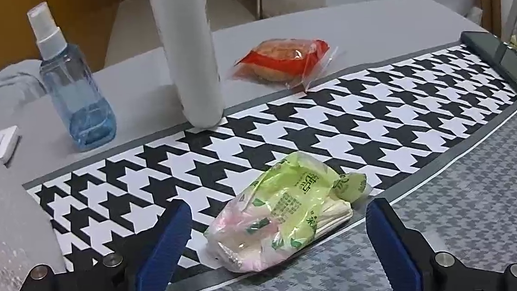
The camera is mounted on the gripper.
If this photo were cut into a left photo and a right photo, which one, left or right, would the dark phone mostly fit into?
=> right
Once the image is turned upside down by a half-turn rotation, is the dark phone on the right or left of the blue spray bottle at 76,97?
=> left
Which way would a fan aimed from the red snack packet at 280,58 at the blue spray bottle at 76,97 push the air, right or left as seen by the camera?
=> left
Using a heat-style depth colormap where near is light and far is dark, would the white pump bottle at 182,9 or the dark phone be the darker patch? Answer the dark phone or the white pump bottle at 182,9.
=> the dark phone
If the image were rotated 90 degrees clockwise, would the red snack packet at 280,58 be below or above the white pump bottle at 182,9?
=> below
